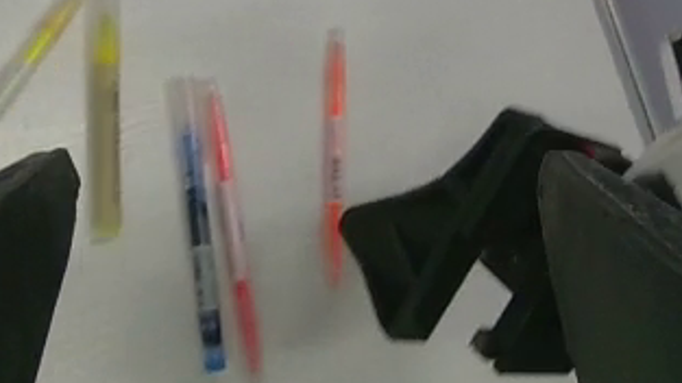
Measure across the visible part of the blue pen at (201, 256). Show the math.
True span ~ 14.0 cm
Opposite edges: (179, 78), (216, 370)
Apparent span = sqrt((216 - 179)**2 + (370 - 78)**2) = 294 px
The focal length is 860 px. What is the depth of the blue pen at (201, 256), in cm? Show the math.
Depth = focal length * true span / apparent span = 860 * 14.0 / 294 = 41.0 cm
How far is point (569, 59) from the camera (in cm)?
62.2
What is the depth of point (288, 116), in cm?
45.8
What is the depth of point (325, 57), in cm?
48.3
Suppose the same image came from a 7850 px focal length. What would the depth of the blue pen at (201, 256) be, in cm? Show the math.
Depth = focal length * true span / apparent span = 7850 * 14.0 / 294 = 373.8 cm
